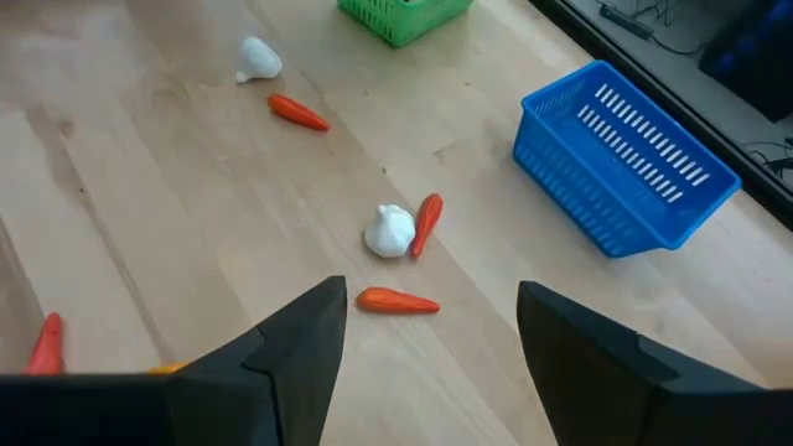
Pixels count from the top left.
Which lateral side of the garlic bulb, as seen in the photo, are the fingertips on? right
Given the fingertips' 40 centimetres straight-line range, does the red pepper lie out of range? no
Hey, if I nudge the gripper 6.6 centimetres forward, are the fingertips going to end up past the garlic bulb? no
